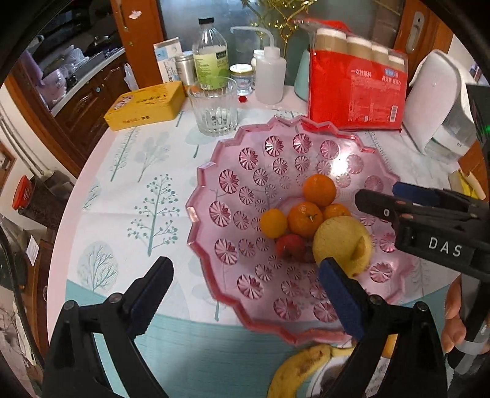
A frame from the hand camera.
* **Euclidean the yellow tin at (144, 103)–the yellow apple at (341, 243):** 16.6 in
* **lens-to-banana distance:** 5.7 in
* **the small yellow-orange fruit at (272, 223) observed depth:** 8.4 in
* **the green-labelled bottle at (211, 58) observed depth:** 11.2 in
